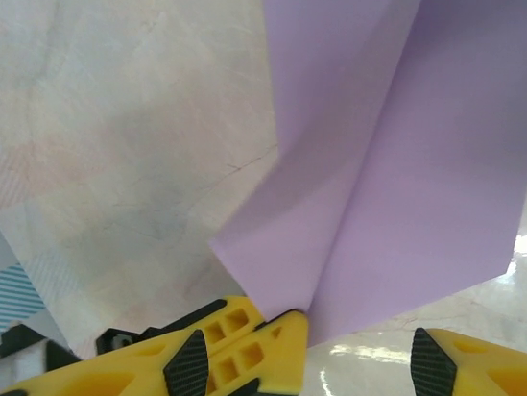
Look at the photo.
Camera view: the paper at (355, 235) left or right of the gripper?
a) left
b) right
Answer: b
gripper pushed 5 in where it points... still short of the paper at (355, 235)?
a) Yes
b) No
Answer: b
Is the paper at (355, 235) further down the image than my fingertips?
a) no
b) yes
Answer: a
